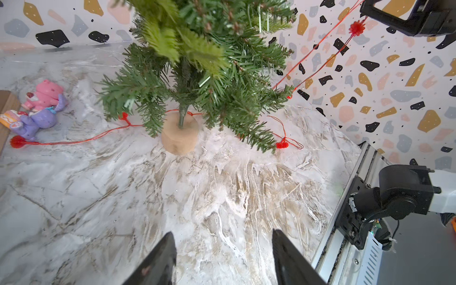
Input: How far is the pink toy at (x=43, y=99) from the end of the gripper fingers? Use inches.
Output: 16.2 in
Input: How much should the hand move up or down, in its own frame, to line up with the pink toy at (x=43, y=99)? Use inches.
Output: up by 1.2 in
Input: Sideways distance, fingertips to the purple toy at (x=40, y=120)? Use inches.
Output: left by 12.1 in
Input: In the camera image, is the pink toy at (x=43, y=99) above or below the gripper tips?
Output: above
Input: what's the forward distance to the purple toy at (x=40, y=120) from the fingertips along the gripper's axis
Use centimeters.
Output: 19.5 cm
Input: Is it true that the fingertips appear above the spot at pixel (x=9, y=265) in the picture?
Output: yes
